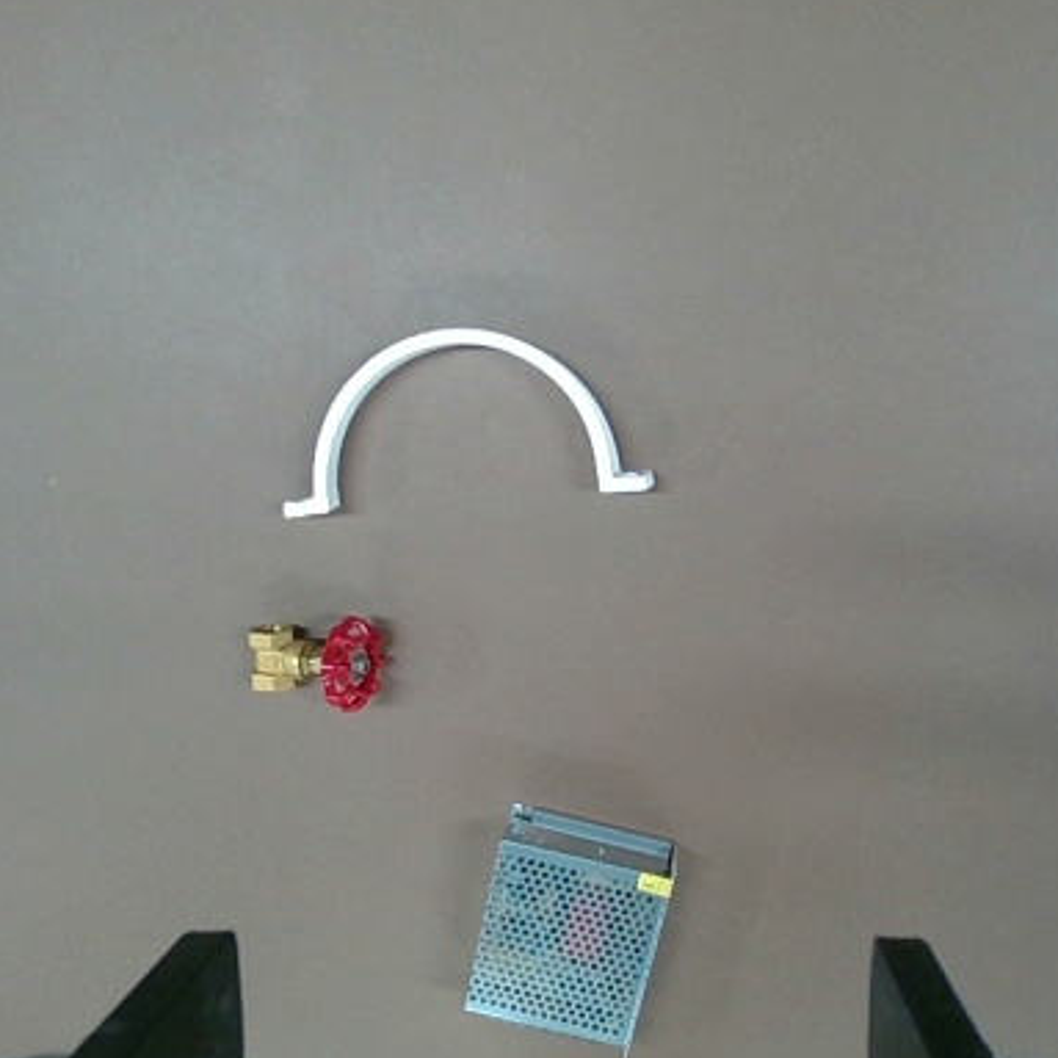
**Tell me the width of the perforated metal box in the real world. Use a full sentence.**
A gripper closing on the perforated metal box needs an opening of about 0.098 metres.

